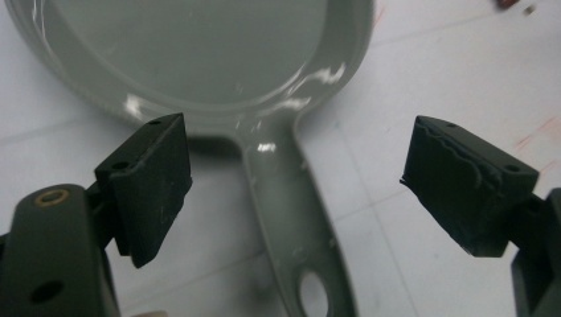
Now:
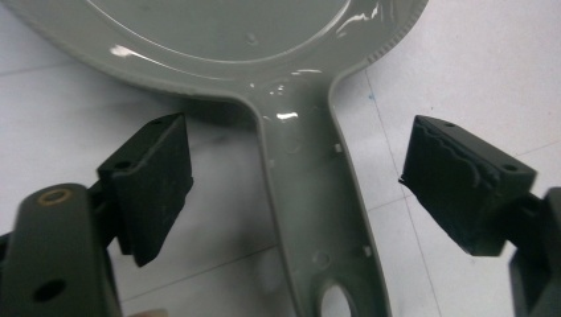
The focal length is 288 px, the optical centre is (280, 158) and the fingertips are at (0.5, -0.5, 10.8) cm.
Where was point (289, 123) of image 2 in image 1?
[268, 150]
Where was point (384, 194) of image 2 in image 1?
[354, 203]
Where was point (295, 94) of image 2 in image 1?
[271, 127]
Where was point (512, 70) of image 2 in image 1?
[454, 95]
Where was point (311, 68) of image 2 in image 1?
[285, 105]
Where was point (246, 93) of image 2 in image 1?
[234, 129]
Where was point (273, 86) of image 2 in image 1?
[254, 122]
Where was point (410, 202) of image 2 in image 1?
[378, 209]
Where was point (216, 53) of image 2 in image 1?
[208, 101]
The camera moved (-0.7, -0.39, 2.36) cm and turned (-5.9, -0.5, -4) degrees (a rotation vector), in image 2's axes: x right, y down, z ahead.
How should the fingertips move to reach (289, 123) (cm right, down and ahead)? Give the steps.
In image 1: (268, 150)
Lens distortion: small, but the point shifts too little to triangulate reliably
Depth: about 10.0 cm
Right of the camera = (x - centre x) * depth / focal length = (289 - 280) * 10.0 / 288 = 0.3 cm
Down from the camera = (y - centre y) * depth / focal length = (123 - 158) * 10.0 / 288 = -1.2 cm
Offset = (right, down, depth) - fingertips = (0.3, -1.2, 10.0) - (0.5, -0.5, 10.8) = (-0.2, -0.7, -0.8) cm
Is that point where the fingertips would close? yes
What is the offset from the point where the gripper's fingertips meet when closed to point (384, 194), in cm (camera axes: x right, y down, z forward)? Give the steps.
In image 1: (354, 203)
Lens distortion: small
Without the rotation = (354, 203) rotated by (5.9, 0.5, 4) degrees = (354, 178)
Parallax in x = 354 - 384 = -30 px
Pixels from centre = 354 - 280 = 74 px
Depth = (focal length * move right - pixels from centre * move ahead) / parallax = (288 * (-0.7) - 74 * 2.36) / (-30) = (-201.6 - 174.64) / (-30) = -376.24 / (-30) = 12.5 cm
Right of the camera = (x - centre x) * depth / focal length = (384 - 280) * 12.5 / 288 = 4.5 cm
Down from the camera = (y - centre y) * depth / focal length = (194 - 158) * 12.5 / 288 = 1.6 cm
Offset = (right, down, depth) - fingertips = (4.5, 1.6, 12.5) - (0.5, -0.5, 10.8) = (4.0, 2.1, 1.7) cm
Is that point where the fingertips would close? no
